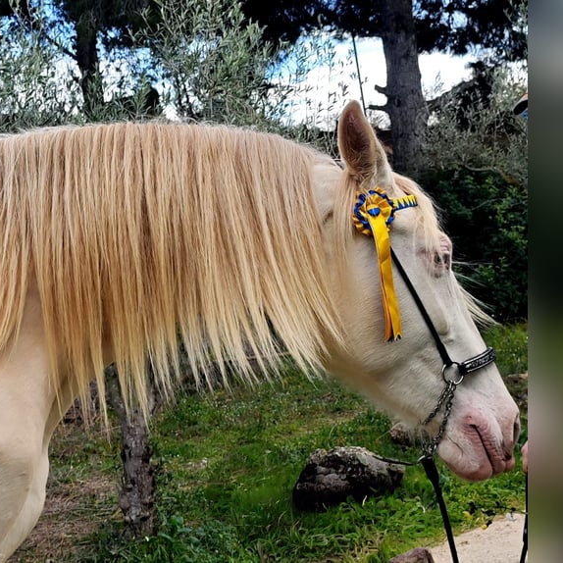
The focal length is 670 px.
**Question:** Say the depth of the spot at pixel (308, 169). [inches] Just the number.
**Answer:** 48.3

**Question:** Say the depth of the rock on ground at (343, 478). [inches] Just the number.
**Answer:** 100.1

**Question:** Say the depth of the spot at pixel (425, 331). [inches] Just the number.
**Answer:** 47.8

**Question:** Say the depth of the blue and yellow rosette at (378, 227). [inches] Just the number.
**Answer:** 46.3

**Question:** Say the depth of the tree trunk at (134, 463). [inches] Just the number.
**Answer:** 86.1

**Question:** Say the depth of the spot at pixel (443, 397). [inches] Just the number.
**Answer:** 48.6

